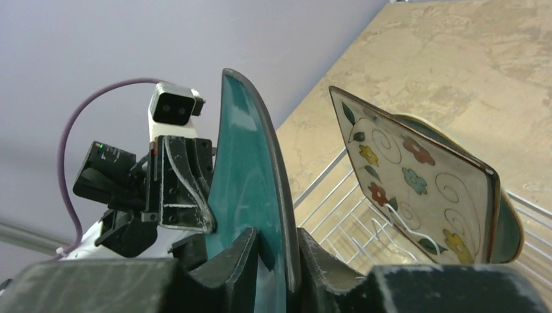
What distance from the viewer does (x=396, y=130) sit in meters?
0.266

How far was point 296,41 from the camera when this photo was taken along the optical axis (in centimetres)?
72.5

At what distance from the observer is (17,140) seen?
0.555 metres

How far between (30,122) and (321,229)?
60.7 cm

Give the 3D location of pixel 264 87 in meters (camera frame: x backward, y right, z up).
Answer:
(-0.738, -0.043, 0.190)

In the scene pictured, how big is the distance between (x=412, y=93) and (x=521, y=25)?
7.81 inches

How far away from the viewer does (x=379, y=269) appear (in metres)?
0.034

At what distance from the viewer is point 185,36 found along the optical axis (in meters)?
0.611

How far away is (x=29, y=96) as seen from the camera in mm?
536

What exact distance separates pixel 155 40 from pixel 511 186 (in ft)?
2.206

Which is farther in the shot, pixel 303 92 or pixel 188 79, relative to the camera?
pixel 303 92

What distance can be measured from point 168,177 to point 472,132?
1.457ft

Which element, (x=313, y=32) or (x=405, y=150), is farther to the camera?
(x=313, y=32)

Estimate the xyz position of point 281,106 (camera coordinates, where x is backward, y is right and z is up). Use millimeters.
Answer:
(-783, 1, 148)

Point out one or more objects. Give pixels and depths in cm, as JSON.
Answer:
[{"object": "flower-patterned plate", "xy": [416, 189], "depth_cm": 30.7}]

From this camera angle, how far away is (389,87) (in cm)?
60.0

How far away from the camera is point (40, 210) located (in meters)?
0.625
